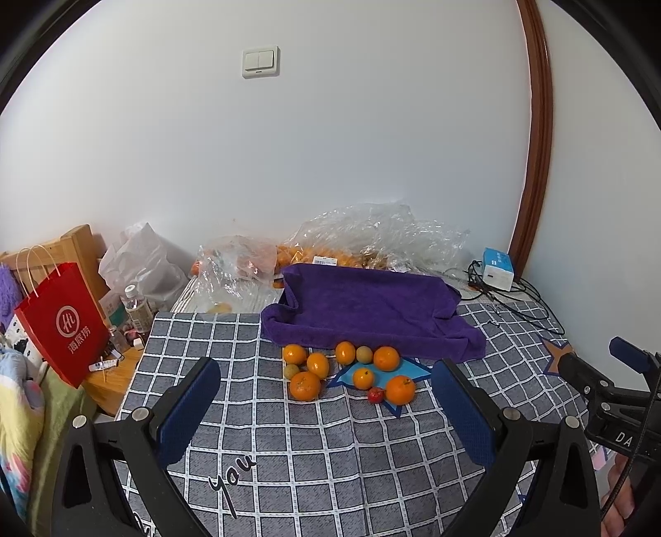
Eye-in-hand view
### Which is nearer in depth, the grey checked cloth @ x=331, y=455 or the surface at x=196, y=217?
The grey checked cloth @ x=331, y=455.

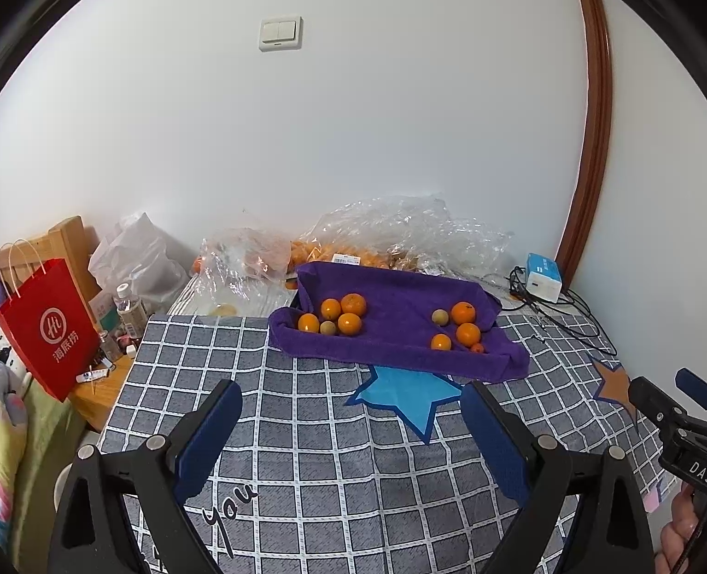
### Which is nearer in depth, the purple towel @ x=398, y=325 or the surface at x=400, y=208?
The purple towel @ x=398, y=325.

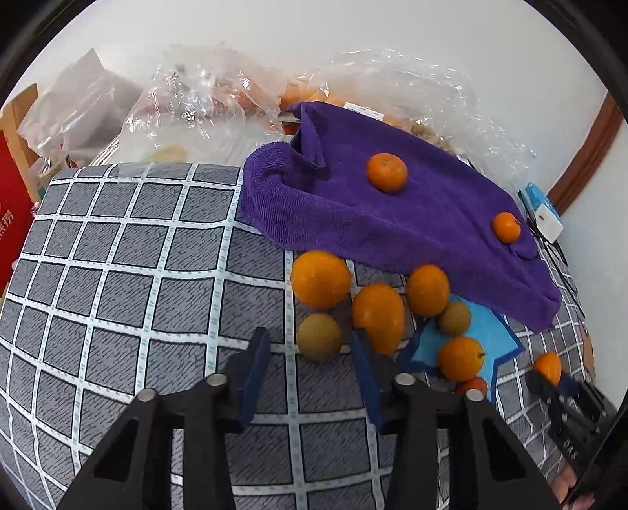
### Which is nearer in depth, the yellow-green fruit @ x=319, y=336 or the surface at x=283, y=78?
The yellow-green fruit @ x=319, y=336.

